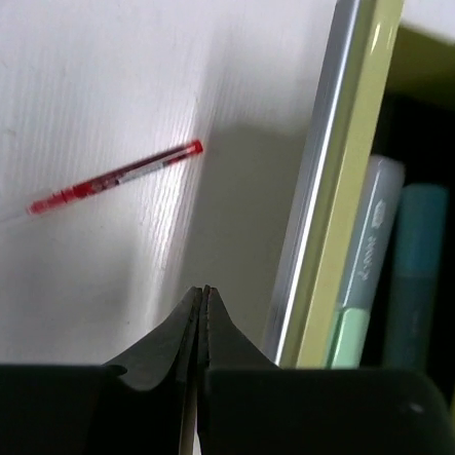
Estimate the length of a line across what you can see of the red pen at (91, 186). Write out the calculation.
Actual span ~ 11.7 cm
Opposite edges: (26, 211), (201, 145)
Span in the image = sqrt((201 - 26)**2 + (211 - 145)**2) = 187 px
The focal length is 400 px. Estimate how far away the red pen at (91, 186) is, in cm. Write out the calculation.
Depth = focal length * actual span / span in the image = 400 * 11.7 / 187 = 25.0 cm
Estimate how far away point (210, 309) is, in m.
0.120
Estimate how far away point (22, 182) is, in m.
0.246
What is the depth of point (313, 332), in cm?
14.1
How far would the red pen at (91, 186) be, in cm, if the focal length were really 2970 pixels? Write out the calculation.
Depth = focal length * actual span / span in the image = 2970 * 11.7 / 187 = 185.8 cm
